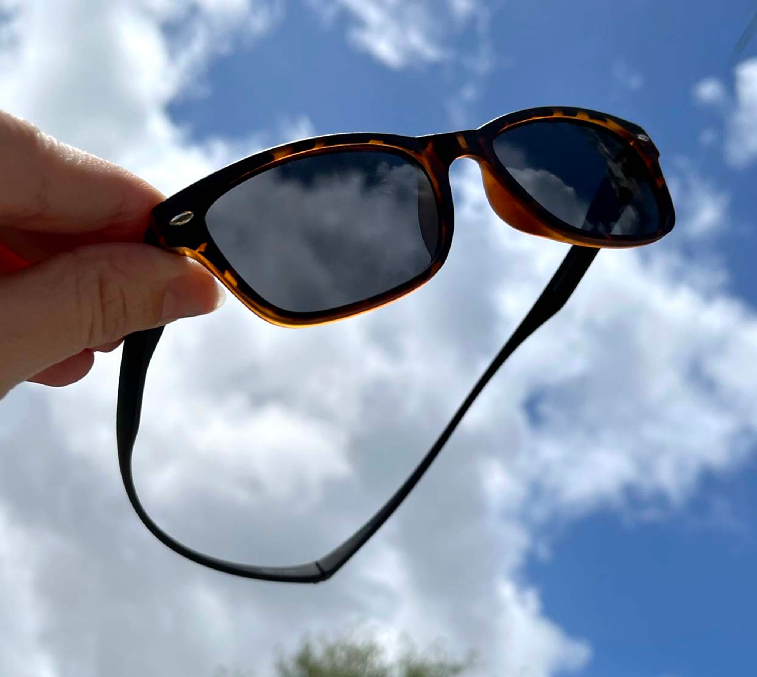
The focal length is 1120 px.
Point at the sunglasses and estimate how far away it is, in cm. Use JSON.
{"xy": [393, 243], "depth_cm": 28.4}
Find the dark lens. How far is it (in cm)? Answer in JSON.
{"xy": [328, 228], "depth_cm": 27.4}
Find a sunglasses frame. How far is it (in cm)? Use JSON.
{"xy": [437, 163], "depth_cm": 29.7}
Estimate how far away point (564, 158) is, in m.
0.324
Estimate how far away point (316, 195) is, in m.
0.272
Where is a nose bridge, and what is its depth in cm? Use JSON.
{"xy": [456, 146], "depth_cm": 30.2}
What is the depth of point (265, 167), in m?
0.262
